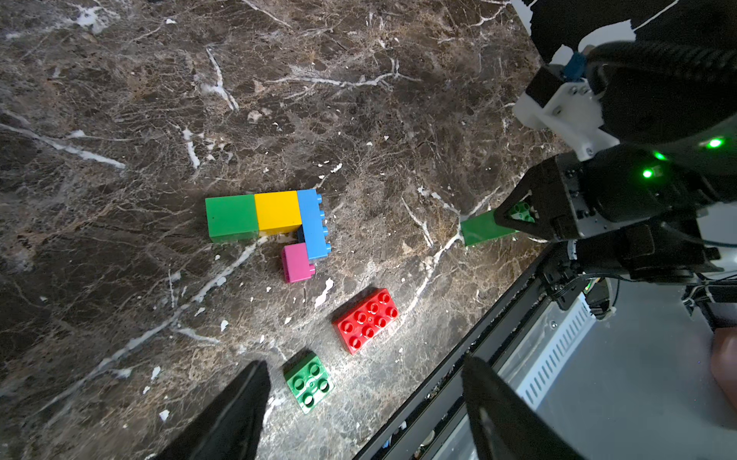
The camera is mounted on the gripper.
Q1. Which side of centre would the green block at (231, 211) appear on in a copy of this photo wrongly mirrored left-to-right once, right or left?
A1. Right.

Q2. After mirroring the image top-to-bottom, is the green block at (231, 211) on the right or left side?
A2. Left.

